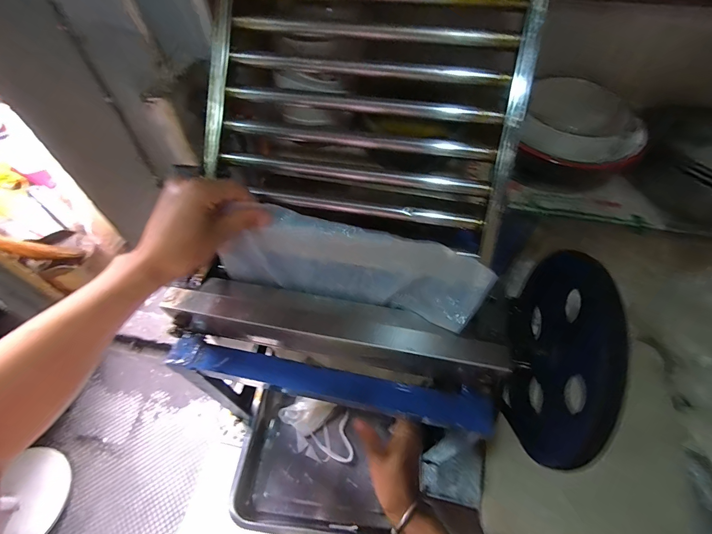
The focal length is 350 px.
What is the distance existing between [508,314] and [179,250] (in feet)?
1.084

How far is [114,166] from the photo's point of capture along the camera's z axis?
471 millimetres

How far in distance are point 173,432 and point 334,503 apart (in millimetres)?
1088

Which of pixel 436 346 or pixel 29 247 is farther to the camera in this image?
pixel 29 247

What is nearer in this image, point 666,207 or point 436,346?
point 436,346

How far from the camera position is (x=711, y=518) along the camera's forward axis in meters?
0.516

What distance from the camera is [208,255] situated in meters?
0.323

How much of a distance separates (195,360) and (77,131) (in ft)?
0.981

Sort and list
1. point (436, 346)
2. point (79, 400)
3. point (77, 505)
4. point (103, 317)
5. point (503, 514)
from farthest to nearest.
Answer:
point (79, 400) → point (77, 505) → point (503, 514) → point (436, 346) → point (103, 317)

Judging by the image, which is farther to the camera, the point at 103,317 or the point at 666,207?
the point at 666,207

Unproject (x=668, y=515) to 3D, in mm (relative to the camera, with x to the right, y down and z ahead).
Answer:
(511, 406, 569)

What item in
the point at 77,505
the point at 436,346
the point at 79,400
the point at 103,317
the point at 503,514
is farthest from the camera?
the point at 79,400

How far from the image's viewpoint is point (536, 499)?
1.733 feet

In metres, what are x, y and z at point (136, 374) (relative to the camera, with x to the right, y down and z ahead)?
(-0.950, 0.464, 1.507)

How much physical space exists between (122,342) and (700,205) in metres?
1.893

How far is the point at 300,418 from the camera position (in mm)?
615

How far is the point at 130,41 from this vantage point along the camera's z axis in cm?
33.8

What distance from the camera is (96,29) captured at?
0.308 metres

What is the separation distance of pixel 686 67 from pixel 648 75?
0.044 m

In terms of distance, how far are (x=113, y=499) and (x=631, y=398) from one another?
1630 mm

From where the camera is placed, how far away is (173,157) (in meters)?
0.411

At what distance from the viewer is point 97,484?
1276 millimetres

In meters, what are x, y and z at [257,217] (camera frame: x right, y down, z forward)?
(-0.098, -0.049, 0.344)
